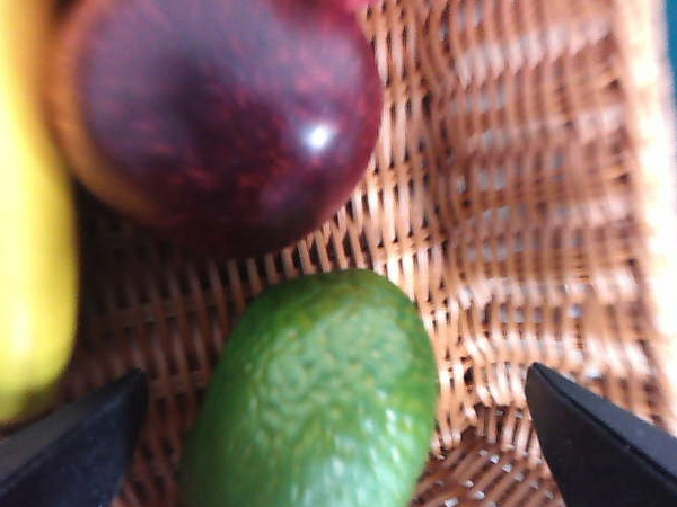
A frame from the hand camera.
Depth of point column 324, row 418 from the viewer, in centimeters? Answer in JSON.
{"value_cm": 10.1}
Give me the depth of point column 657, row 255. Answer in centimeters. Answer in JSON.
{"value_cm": 12.1}
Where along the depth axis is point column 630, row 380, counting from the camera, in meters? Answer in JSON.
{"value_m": 0.130}
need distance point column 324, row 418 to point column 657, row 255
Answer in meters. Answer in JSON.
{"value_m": 0.086}
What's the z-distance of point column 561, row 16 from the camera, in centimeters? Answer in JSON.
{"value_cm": 12.1}
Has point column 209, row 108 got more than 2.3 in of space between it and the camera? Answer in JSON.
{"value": true}
